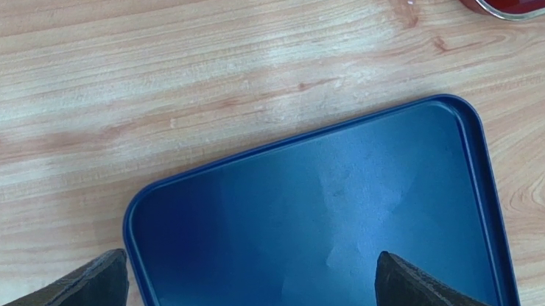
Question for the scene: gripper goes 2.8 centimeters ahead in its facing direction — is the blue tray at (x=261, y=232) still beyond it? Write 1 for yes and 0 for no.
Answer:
1
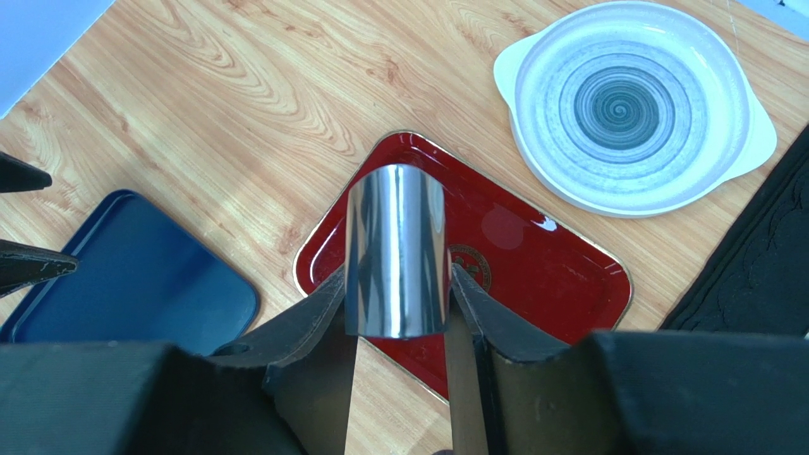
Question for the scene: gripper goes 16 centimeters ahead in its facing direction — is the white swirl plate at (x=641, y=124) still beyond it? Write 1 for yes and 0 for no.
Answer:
1
